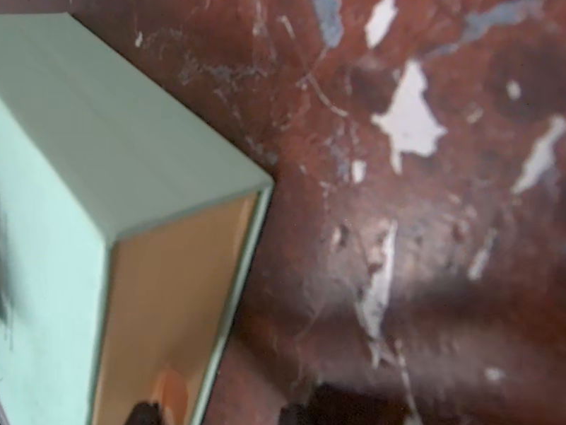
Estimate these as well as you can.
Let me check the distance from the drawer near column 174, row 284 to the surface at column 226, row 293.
~17 millimeters
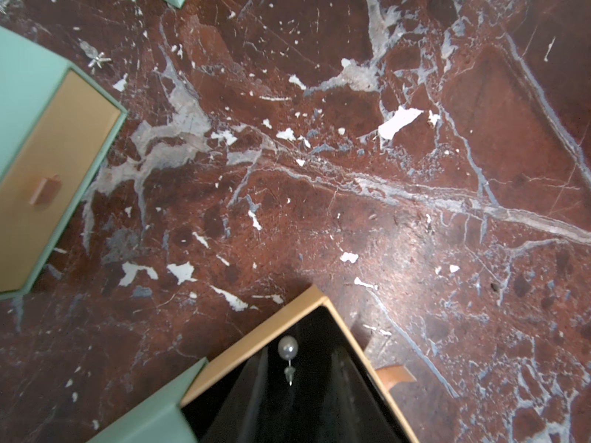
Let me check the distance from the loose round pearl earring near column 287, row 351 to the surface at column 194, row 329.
~50 millimeters
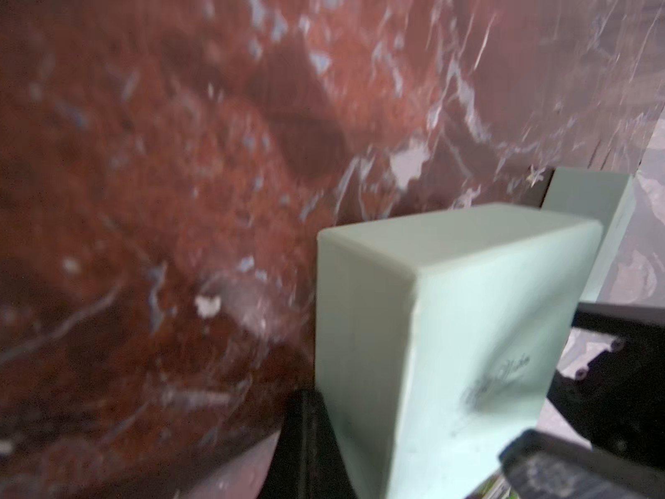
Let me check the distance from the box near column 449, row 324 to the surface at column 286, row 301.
~42 millimeters
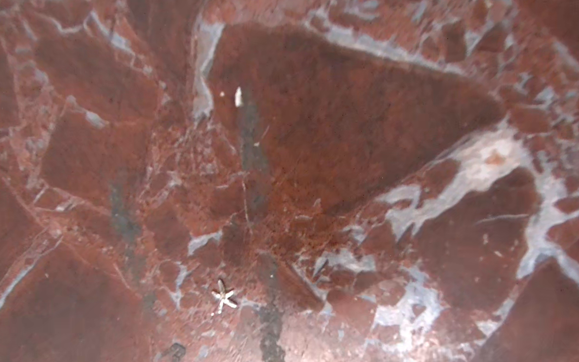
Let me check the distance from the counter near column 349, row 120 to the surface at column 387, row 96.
~15 millimeters
